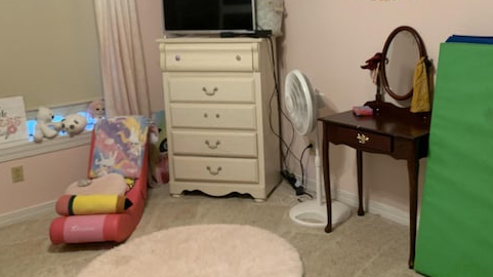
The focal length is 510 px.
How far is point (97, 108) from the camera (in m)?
3.75
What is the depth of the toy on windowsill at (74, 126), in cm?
357.2
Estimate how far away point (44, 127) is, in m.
3.47
